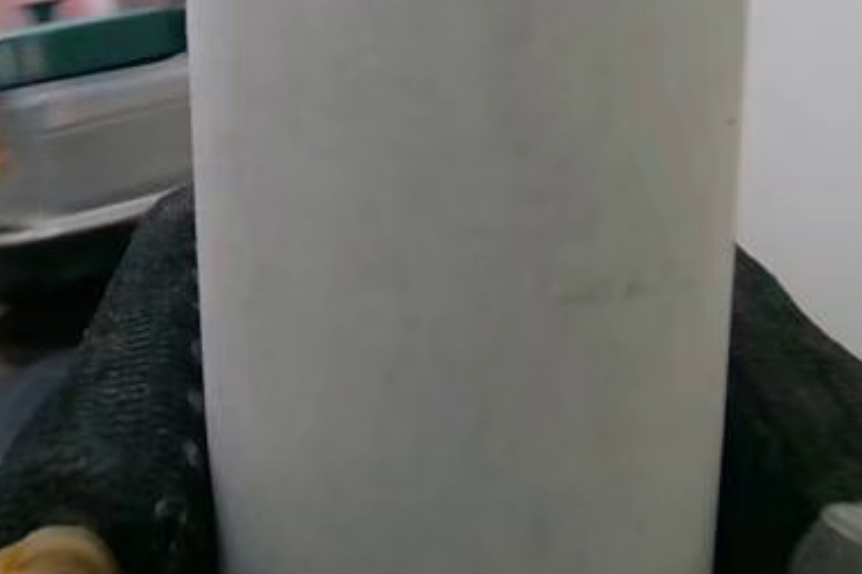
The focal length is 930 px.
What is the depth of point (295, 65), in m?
0.055
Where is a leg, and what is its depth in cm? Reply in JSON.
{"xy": [472, 177], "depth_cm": 5.3}
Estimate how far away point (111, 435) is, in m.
0.059
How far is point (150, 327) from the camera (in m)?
0.066
